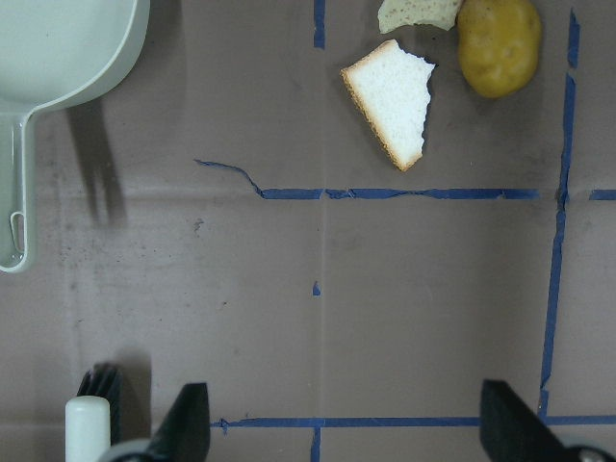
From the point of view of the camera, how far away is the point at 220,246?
17.39 inches

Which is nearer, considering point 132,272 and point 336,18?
point 336,18

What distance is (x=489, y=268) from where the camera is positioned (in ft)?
1.469

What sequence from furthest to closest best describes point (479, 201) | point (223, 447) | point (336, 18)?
point (223, 447) → point (479, 201) → point (336, 18)

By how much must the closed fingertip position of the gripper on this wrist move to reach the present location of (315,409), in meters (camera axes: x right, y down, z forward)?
(-0.006, 0.129, 0.309)

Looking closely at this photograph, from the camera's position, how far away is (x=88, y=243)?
0.440m

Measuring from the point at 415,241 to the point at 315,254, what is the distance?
0.100 meters

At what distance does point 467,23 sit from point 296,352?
1.134 ft

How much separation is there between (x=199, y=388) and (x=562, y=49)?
44.3cm

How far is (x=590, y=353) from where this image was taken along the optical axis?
18.23 inches

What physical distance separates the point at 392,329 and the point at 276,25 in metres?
0.314

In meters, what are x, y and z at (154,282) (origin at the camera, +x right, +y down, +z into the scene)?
(-0.155, 0.051, 0.447)

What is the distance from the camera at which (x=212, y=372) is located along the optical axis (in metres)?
0.462

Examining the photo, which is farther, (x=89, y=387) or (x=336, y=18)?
(x=89, y=387)

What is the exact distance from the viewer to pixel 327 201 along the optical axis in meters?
0.436

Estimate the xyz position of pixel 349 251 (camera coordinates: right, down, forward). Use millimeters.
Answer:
(40, 20, 444)

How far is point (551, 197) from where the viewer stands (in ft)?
1.434

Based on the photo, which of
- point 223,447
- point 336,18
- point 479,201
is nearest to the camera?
point 336,18

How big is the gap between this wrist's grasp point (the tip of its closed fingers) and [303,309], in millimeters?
293

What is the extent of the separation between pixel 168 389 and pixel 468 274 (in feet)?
1.077

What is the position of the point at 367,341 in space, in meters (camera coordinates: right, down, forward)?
(0.058, 0.113, 0.458)

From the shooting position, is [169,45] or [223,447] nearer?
[169,45]

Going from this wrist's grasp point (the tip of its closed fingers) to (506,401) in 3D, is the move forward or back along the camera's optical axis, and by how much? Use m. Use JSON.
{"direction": "back", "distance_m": 0.032}

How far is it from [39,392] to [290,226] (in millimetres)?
315

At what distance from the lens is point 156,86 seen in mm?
418

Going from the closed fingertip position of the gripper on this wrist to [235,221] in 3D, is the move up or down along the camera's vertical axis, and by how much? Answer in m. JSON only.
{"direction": "up", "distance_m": 0.067}

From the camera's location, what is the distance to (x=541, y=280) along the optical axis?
450 mm
